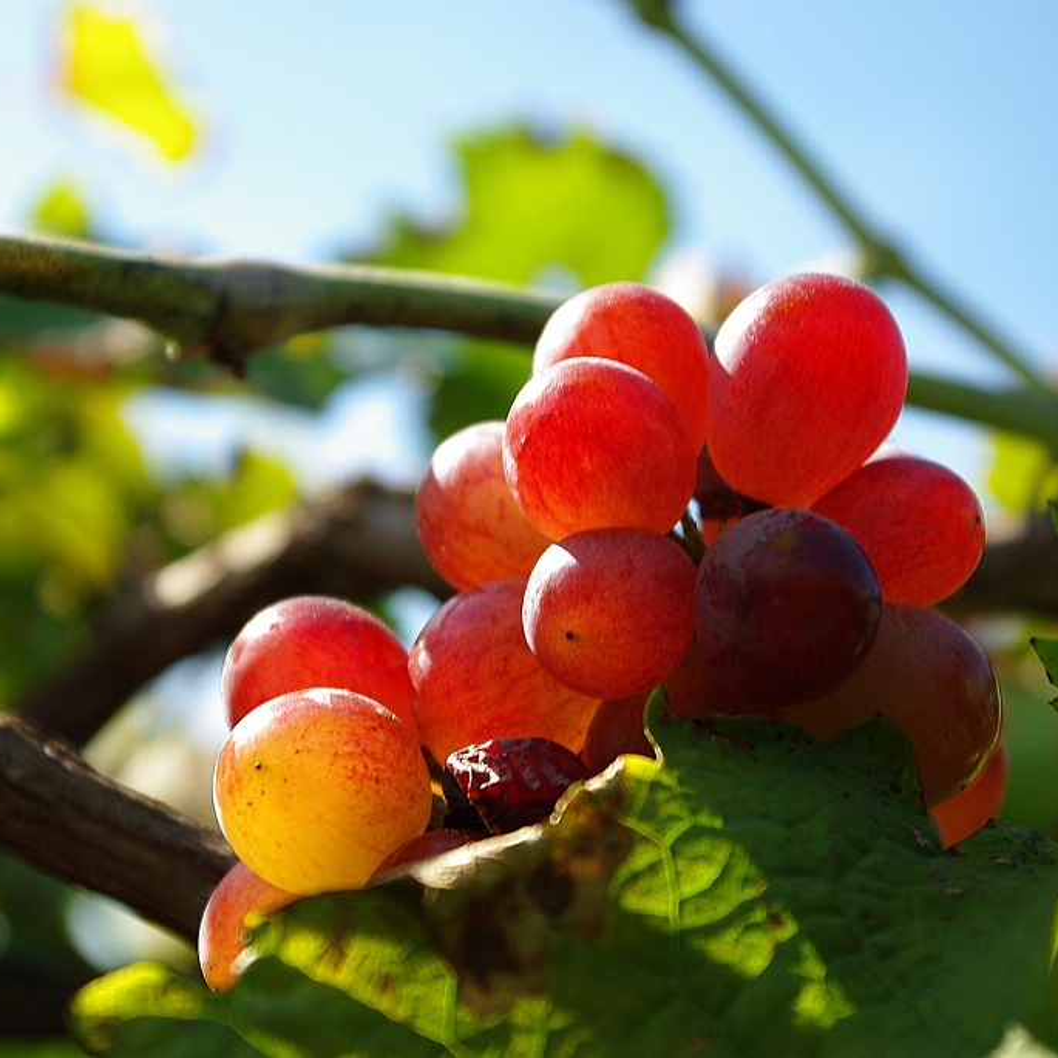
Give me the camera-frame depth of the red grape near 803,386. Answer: 17.2 cm
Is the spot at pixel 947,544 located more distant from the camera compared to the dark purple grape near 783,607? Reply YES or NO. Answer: YES
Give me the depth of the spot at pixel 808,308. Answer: 17.4 cm
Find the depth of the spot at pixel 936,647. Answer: 16.8 cm
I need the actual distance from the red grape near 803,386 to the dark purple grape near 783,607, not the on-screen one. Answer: 2.9 cm
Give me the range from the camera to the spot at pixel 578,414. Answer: 16.8 cm
